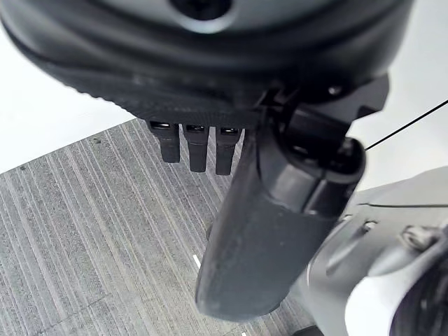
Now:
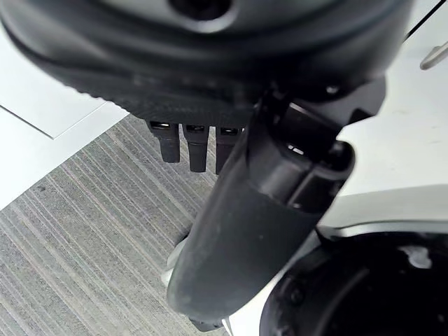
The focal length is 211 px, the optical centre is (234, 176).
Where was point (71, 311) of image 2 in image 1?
[91, 263]
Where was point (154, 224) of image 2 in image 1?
[190, 201]
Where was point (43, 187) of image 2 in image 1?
[99, 140]
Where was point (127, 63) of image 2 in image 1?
on the gripper
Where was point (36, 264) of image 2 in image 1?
[73, 209]
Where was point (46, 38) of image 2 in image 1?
on the gripper
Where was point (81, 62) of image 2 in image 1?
on the gripper
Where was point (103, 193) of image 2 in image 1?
[151, 160]
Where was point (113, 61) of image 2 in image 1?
on the gripper
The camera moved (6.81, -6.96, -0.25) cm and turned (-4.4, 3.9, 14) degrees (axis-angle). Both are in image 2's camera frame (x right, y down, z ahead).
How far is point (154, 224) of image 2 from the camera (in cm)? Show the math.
Match in image 1: (190, 201)
Lens distortion: small
Corrected for the turn = (190, 201) rotated by (4.4, -3.9, -14) degrees = (181, 197)
Disparity in x = 181 - 154 = 27 px
Pixels from centre = 181 - 234 = -53 px
Depth = (focal length × move right - pixels from centre × move ahead) / disparity = (211 × 6.81 - (-53) × (-0.25)) / 27 = (1436.91 - 13.25) / 27 = 1423.66 / 27 = 52.7 cm
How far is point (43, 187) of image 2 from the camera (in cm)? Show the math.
Match in image 1: (99, 140)
Lens distortion: small
Corrected for the turn = (99, 140) rotated by (4.4, -3.9, -14) degrees = (69, 159)
Disparity in y = 159 - 187 = -28 px
Pixels from centre = 159 - 176 = -17 px
Depth = (focal length × move down - pixels from centre × move ahead) / disparity = (211 × (-6.96) - (-17) × (-0.25)) / (-28) = (-1468.56 - 4.25) / (-28) = -1472.81 / (-28) = 52.6 cm
